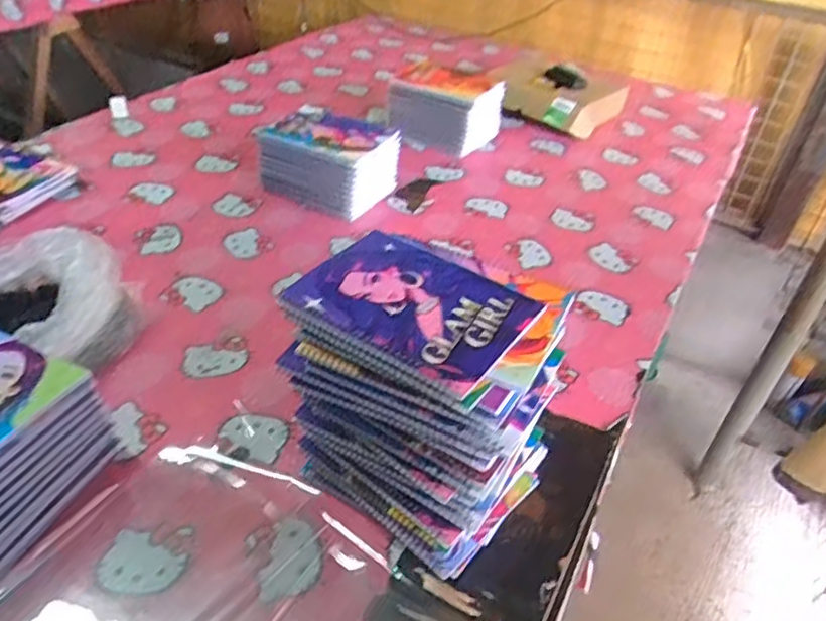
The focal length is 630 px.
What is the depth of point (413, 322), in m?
0.56
